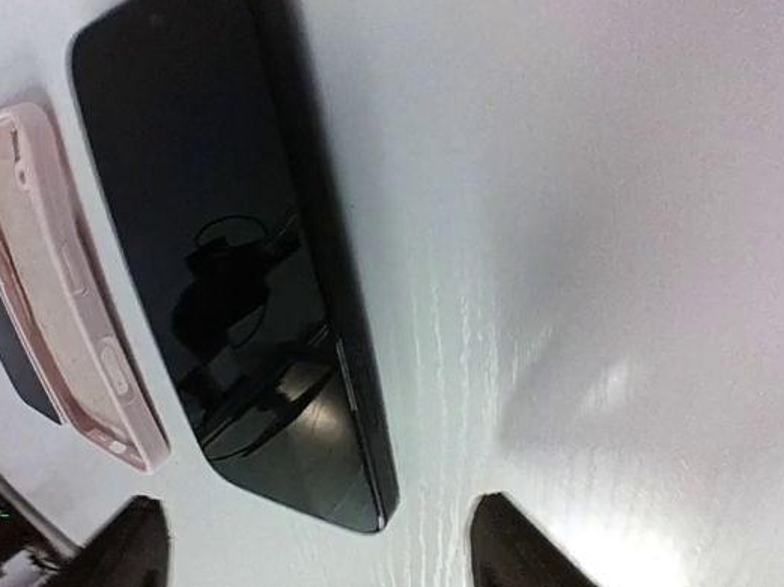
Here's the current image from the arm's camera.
Input: whats the distance to the pink phone case located at (x=51, y=306) from the gripper fingers
(Unit: cm)
Output: 16.0 centimetres away.
Input: how far till the fingertips are even with the black phone located at (x=191, y=80)
(Unit: cm)
Output: 4.8 centimetres in the pointing direction.
Input: How much do the fingers need to go left or right to get in line with the black phone located at (x=191, y=80)? (Unit: cm)
Output: 2.6 centimetres left, roughly.
Input: The black phone located at (x=191, y=80): how far above or below the gripper axis, as the wrist camera sees it? (Unit: cm)
Output: Moving 7.7 centimetres up aligns it.
